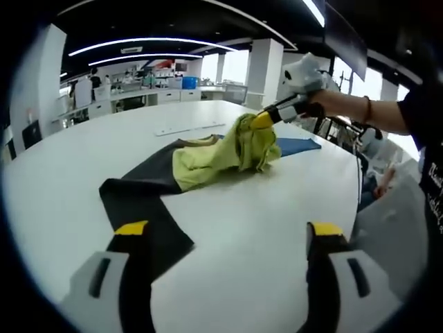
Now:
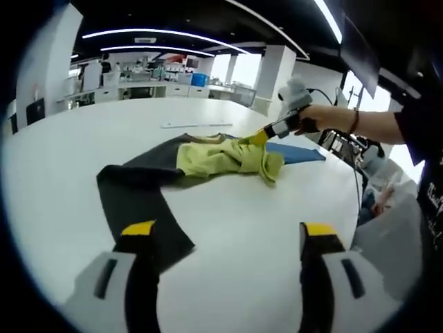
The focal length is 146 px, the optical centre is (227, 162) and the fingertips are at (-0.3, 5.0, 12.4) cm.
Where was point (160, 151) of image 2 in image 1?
[157, 159]
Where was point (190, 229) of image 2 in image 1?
[190, 230]
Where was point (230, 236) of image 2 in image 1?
[230, 234]
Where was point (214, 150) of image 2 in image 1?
[208, 152]
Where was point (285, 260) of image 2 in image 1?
[288, 256]
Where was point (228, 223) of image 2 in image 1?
[228, 221]
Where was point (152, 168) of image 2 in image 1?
[150, 177]
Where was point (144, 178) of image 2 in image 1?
[143, 188]
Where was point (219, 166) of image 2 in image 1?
[214, 167]
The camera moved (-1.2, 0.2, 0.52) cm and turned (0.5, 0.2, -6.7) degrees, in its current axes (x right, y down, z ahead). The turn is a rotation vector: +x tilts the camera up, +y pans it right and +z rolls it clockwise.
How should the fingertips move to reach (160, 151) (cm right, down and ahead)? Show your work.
Match in image 1: (157, 159)
Lens distortion: small
Corrected for the turn = (157, 159) rotated by (-0.5, -0.2, 6.7) degrees = (157, 152)
Shift in x = 157 − 160 = -3 px, too small to triangulate
Estimated depth ≈ 31.5 cm
Right of the camera ≈ -15.5 cm
Down from the camera ≈ -2.6 cm
Offset = (right, down, depth) − fingertips = (-15.5, -2.6, 31.5) − (-0.3, 5.0, 12.4) = (-15.2, -7.6, 19.1) cm
Between the fingers? no
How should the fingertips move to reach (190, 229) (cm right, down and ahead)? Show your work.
Match in image 1: (190, 230)
Lens distortion: small
Corrected for the turn = (190, 230) rotated by (-0.5, -0.2, 6.7) degrees = (182, 227)
Shift in x = 182 − 190 = -8 px, too small to triangulate
Estimated depth ≈ 17.8 cm
Right of the camera ≈ -5.0 cm
Down from the camera ≈ 9.1 cm
Offset = (right, down, depth) − fingertips = (-5.0, 9.1, 17.8) − (-0.3, 5.0, 12.4) = (-4.7, 4.1, 5.4) cm
Between the fingers? no
